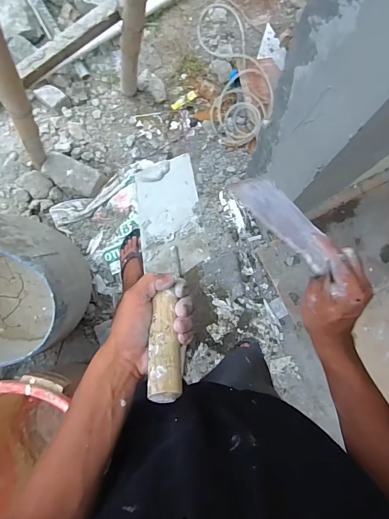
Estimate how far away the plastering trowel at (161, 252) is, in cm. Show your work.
Endpoints: (164, 160), (179, 396)
Physical span ≈ 30.0 cm
Apparent span = √((179 - 164)² + (396 - 160)²) = 236 px
Focal length ≈ 360 px
Distance = focal length × physical span / apparent span = 360 × 30.0 / 236 = 45.8 cm
